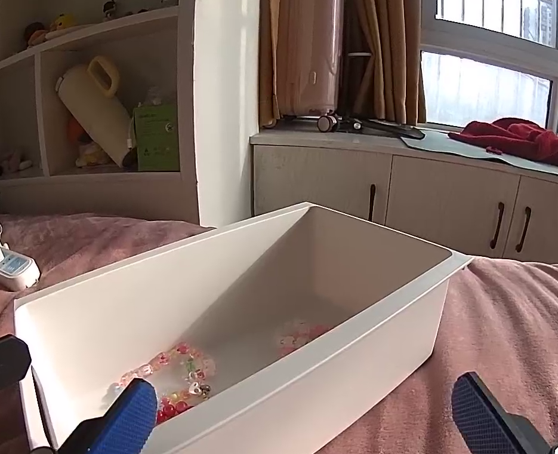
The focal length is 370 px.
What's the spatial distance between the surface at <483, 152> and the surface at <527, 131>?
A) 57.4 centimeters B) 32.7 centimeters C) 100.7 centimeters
B)
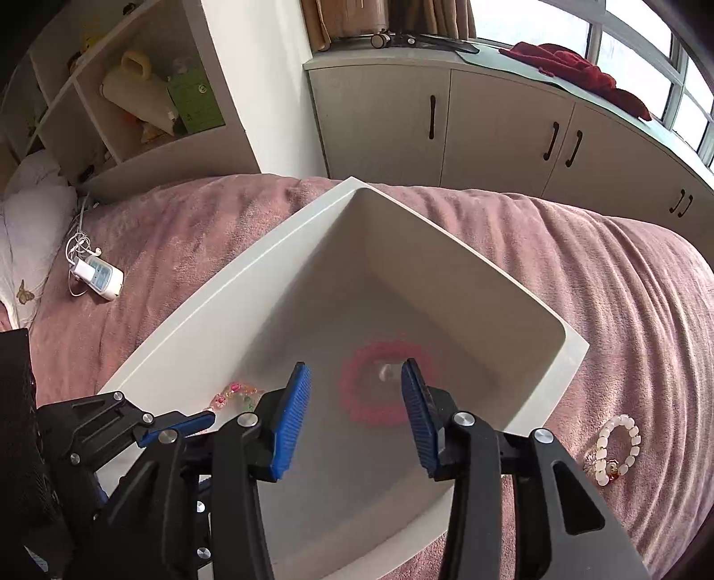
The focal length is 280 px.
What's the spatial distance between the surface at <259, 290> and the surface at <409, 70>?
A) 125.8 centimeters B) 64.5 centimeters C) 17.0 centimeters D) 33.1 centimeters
B)
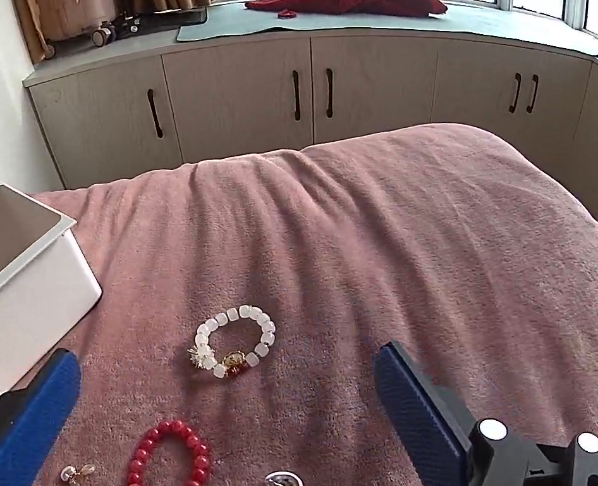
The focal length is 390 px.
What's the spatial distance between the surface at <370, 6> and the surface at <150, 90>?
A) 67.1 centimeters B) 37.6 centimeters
A)
